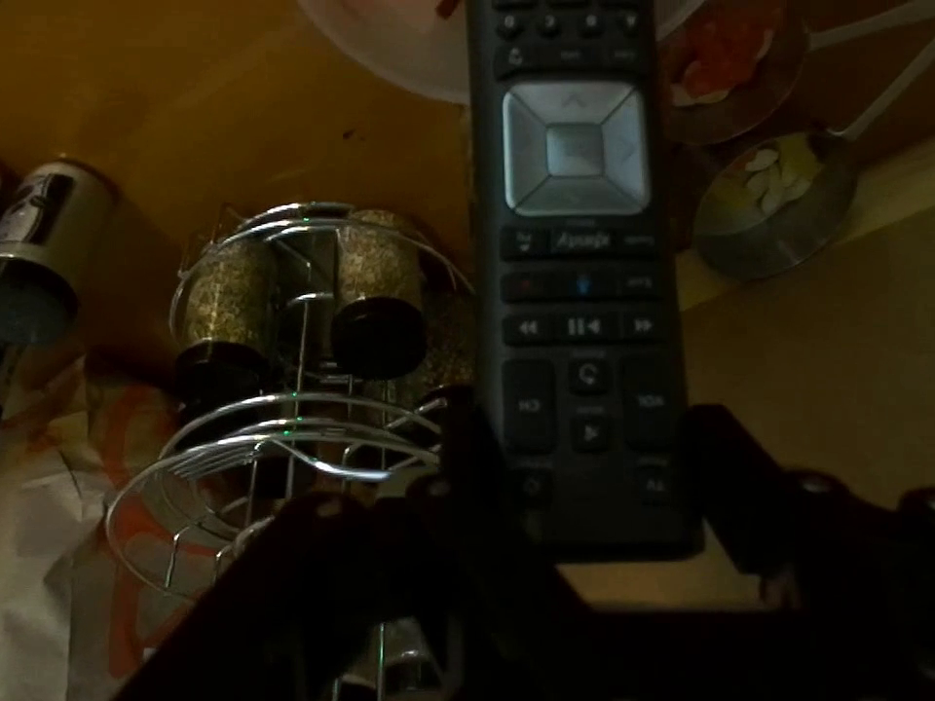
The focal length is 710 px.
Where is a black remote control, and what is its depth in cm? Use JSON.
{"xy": [579, 319], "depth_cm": 16.3}
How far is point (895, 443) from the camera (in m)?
0.343
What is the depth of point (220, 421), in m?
0.324
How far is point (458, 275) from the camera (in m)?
0.433
